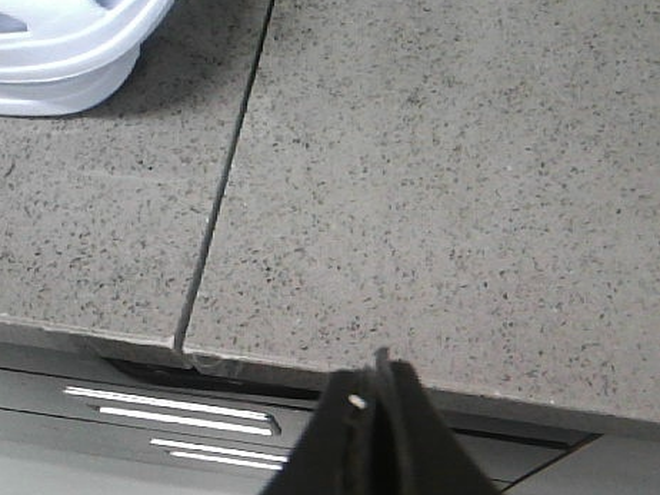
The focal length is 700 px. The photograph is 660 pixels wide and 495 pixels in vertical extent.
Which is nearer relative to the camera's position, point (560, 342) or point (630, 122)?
point (560, 342)

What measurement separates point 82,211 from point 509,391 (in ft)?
0.688

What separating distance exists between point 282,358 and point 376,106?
0.136 m

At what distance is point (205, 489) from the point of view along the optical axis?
3.539ft

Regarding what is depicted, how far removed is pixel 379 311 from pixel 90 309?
4.97 inches

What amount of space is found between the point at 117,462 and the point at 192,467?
5.62 inches

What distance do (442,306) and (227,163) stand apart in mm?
125

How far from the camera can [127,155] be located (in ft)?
1.139

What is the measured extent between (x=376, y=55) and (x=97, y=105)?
0.473 ft

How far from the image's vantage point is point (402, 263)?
0.317m

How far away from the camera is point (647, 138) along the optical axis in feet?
1.115

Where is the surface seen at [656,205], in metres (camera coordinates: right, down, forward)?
(0.153, -0.020, 0.325)

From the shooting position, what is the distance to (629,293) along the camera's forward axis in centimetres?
30.7

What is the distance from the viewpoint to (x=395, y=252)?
0.320 meters

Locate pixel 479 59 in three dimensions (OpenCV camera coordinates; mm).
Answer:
(78, -98, 363)

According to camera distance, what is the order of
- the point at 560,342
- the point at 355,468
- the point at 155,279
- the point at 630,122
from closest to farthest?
the point at 355,468
the point at 560,342
the point at 155,279
the point at 630,122

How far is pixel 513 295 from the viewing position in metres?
0.309

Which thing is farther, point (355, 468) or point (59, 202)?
point (59, 202)

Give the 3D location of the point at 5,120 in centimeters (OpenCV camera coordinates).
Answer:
(-16.1, -6.3, 35.8)

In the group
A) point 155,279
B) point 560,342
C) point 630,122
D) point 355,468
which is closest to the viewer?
point 355,468

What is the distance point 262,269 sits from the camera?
12.57 inches

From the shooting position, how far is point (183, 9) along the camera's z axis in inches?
15.10

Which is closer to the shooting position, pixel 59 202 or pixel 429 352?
pixel 429 352
